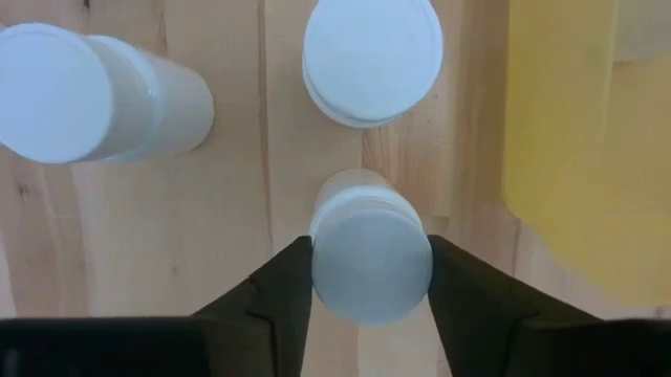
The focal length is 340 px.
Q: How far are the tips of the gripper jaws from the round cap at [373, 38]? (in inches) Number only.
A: 2.4
